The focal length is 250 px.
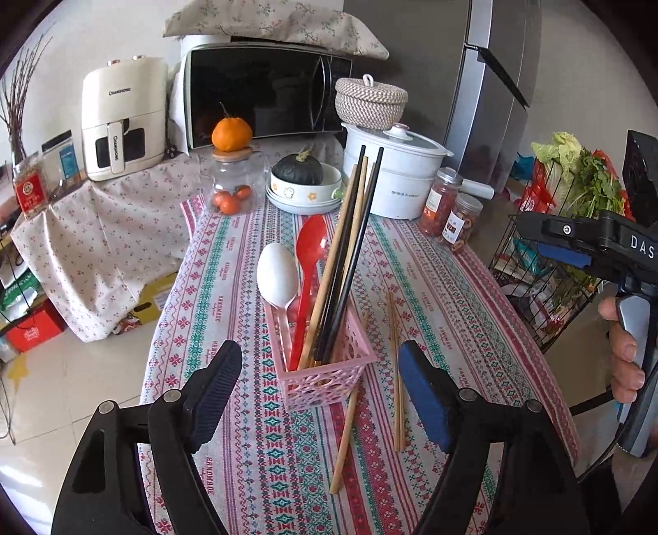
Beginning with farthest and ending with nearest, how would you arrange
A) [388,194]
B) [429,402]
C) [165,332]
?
1. [388,194]
2. [165,332]
3. [429,402]

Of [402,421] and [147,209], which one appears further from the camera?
[147,209]

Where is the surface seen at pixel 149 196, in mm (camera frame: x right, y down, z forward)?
(-433, -205, 502)

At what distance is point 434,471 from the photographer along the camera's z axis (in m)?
0.191

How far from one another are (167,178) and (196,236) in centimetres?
24.0

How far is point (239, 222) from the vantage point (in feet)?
1.581

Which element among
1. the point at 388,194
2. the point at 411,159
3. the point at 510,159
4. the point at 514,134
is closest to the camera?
the point at 411,159

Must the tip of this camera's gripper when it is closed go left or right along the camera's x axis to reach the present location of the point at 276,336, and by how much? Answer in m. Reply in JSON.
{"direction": "left", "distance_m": 0.036}

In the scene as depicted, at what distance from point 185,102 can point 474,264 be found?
0.736 m

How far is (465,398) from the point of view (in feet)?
0.235

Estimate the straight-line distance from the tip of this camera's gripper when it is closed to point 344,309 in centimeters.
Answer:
9.1

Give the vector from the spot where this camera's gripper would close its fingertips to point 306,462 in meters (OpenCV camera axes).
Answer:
(-0.015, 0.147, 0.071)

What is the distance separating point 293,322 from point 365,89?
0.485 m

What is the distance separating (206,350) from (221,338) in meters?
0.026

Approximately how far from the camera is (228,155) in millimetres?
432

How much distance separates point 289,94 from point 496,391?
76.7 cm

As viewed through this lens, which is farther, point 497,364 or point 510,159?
point 510,159

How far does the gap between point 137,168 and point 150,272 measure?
0.277 meters

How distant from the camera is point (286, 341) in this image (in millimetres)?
230

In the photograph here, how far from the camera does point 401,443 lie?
0.709 feet

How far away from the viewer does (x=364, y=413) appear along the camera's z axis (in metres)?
0.246

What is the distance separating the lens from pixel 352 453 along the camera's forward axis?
0.695 feet

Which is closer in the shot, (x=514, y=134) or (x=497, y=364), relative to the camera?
(x=497, y=364)

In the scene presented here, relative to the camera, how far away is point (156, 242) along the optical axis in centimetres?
58.9

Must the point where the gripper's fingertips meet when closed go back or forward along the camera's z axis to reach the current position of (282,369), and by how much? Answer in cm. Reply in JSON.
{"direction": "forward", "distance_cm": 4.3}

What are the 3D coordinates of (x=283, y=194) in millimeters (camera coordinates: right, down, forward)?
(-77, -167, 486)

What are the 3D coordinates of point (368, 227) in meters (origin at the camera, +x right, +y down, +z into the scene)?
(0.098, -0.106, 0.519)
